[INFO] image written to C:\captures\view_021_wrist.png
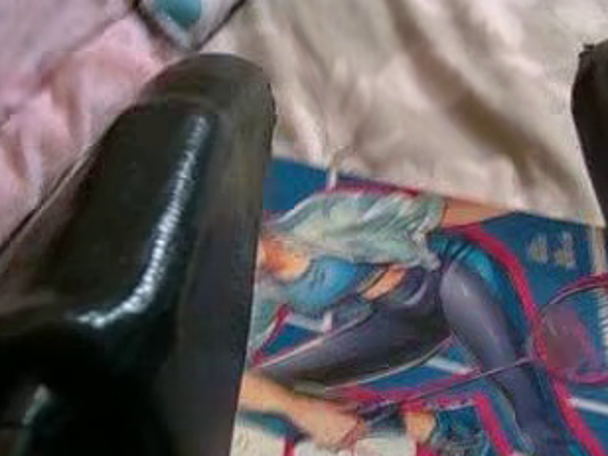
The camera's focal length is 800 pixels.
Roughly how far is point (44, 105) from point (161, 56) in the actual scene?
6.6 centimeters
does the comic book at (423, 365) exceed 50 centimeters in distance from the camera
nope
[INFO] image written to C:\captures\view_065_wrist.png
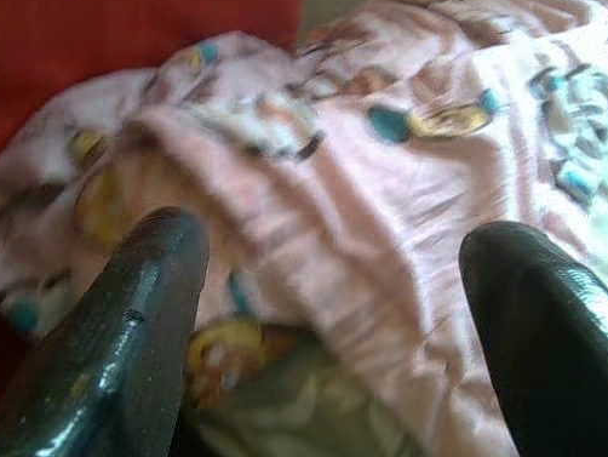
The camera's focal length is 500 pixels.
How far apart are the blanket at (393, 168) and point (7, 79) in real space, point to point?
32.5 centimeters
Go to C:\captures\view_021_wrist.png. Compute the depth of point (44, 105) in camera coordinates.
39.7 centimeters
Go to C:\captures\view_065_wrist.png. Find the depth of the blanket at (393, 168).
41.3 centimeters
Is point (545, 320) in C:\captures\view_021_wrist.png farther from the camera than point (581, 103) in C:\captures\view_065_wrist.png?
nope
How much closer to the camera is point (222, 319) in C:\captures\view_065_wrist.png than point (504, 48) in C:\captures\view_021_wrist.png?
8.9 centimeters
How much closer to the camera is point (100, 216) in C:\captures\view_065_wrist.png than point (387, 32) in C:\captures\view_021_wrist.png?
6.7 centimeters
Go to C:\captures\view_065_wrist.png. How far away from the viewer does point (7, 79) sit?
38.6 centimeters
